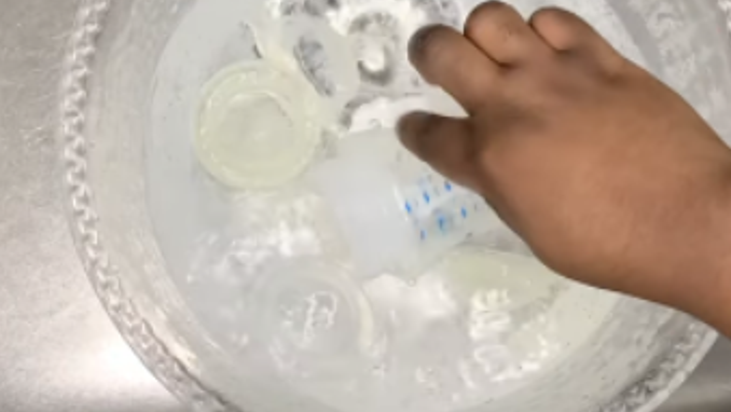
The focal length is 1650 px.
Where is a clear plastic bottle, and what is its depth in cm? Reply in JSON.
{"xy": [395, 206], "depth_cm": 69.2}
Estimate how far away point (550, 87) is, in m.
0.599
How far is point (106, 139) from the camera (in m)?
0.665
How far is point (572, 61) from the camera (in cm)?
60.9
